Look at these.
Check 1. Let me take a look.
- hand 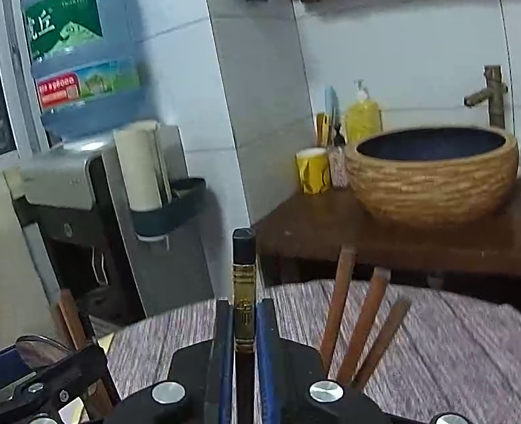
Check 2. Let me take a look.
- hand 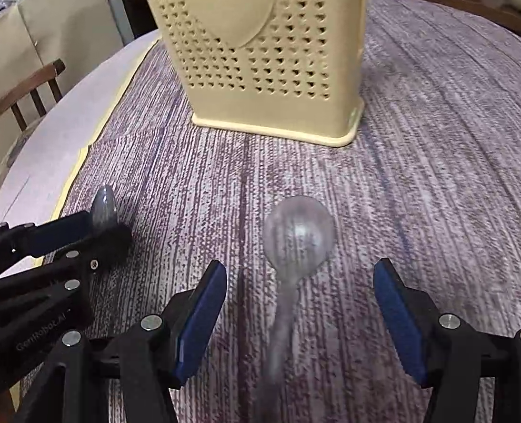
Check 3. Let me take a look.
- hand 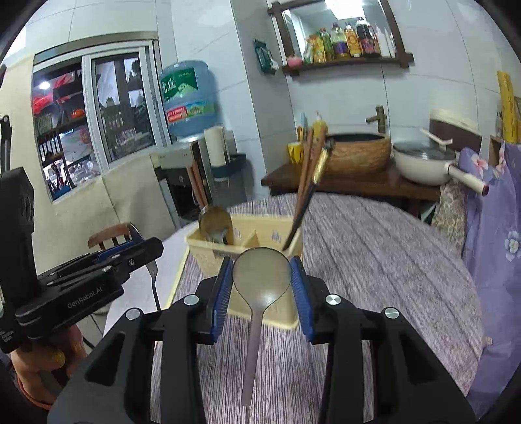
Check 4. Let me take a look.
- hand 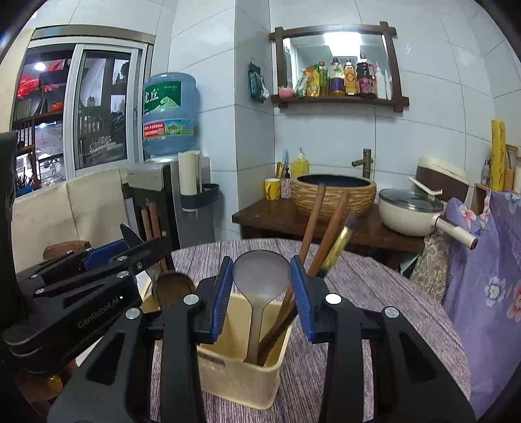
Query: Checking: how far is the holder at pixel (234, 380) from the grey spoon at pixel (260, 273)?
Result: 11.9 cm
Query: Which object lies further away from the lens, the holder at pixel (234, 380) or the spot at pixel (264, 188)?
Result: The spot at pixel (264, 188)
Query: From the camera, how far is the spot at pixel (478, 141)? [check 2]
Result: 16.3 cm
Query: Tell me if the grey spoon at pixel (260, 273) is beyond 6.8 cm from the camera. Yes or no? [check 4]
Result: Yes
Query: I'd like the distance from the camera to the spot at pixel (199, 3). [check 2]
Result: 13.3 cm
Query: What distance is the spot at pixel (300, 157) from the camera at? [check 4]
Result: 106.0 cm
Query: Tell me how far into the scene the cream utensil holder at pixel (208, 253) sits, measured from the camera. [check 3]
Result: 23.2 cm
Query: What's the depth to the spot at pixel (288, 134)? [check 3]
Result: 110.6 cm
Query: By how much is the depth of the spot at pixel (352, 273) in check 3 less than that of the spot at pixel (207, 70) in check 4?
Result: 44.3 cm
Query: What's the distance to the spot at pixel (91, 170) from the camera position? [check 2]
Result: 22.6 cm
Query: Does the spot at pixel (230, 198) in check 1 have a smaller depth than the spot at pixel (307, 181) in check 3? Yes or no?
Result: No
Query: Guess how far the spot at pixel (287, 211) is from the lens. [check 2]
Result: 14.4 cm
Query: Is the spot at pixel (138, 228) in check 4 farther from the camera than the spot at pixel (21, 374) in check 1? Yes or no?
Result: Yes
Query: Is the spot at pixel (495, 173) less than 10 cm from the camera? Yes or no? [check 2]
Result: No
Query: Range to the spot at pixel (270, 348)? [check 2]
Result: 12.0 cm
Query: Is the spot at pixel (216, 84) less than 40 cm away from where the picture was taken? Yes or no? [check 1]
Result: No
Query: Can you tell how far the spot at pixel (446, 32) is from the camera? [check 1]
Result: 90.2 cm
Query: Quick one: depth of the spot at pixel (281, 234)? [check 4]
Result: 78.4 cm
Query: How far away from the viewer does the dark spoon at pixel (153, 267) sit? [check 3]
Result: 15.9 cm
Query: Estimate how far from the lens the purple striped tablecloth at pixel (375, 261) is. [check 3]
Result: 33.5 cm
